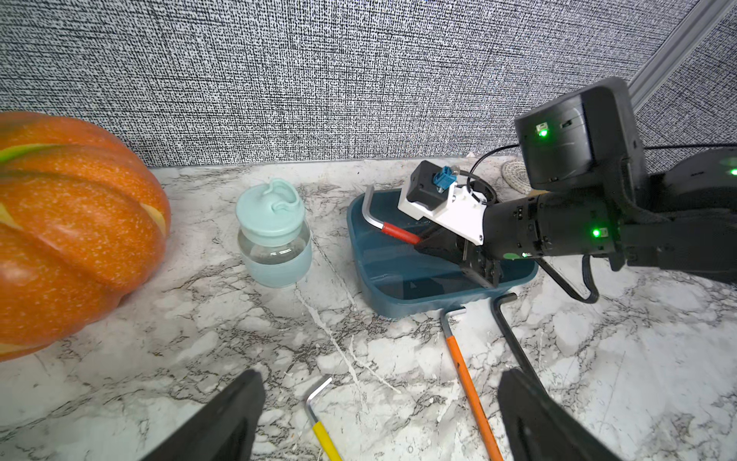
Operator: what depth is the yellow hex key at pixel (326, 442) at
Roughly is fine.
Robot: 24 cm
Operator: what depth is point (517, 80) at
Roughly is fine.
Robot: 51 cm
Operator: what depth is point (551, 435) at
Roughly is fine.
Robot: 7 cm
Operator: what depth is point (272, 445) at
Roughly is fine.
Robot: 23 cm
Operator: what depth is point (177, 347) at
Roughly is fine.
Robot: 27 cm
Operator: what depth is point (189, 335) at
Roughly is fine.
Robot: 27 cm
